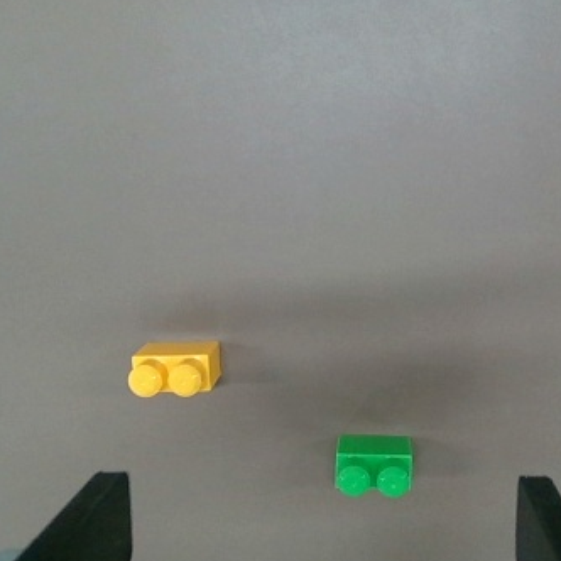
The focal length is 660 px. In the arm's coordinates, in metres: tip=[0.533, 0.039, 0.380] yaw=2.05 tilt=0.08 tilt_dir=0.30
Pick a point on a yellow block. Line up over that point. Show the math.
Yellow block: pixel (185, 369)
Going straight down, the gripper lands at: (363, 237)
Offset right in the picture ≈ -0.141 m
Offset up in the picture ≈ -0.092 m
Picture right, in the arm's axes = (cos(yaw), sin(yaw)) = (cos(2.05), sin(2.05)) = (-0.461, 0.887)
Picture up, in the arm's axes = (-sin(yaw), cos(yaw)) = (-0.887, -0.461)
Move = offset right · picture right + offset up · picture up = -0.141 · (-0.461, 0.887) + (-0.092) · (-0.887, -0.461) = (0.147, -0.083) m
Goal = tip + move = (0.533, 0.039) + (0.147, -0.083) = (0.680, -0.044) m
Distance to move = √(0.147² + (-0.083)²) = 0.169 m
Already lined up (within 0.02 m)? 0.169 ≥ 0.02, so no
